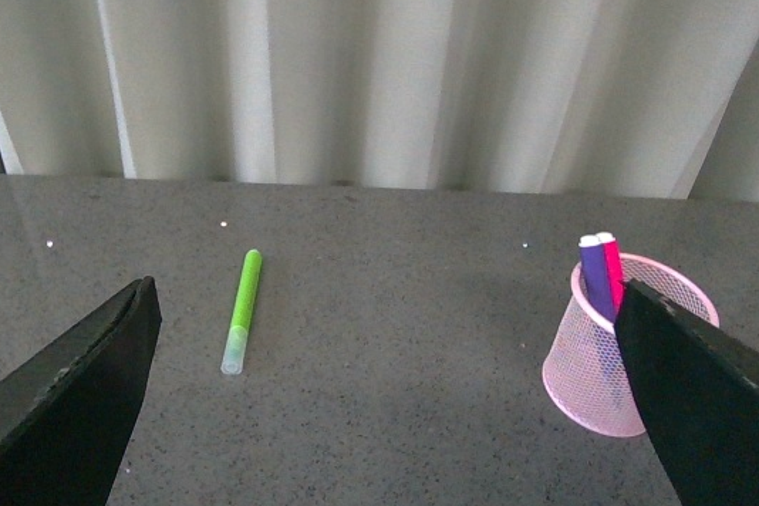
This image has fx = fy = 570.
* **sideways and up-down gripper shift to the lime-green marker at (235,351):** left by 8 cm and down by 26 cm
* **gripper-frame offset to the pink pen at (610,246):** right by 18 cm, down by 16 cm and forward by 23 cm
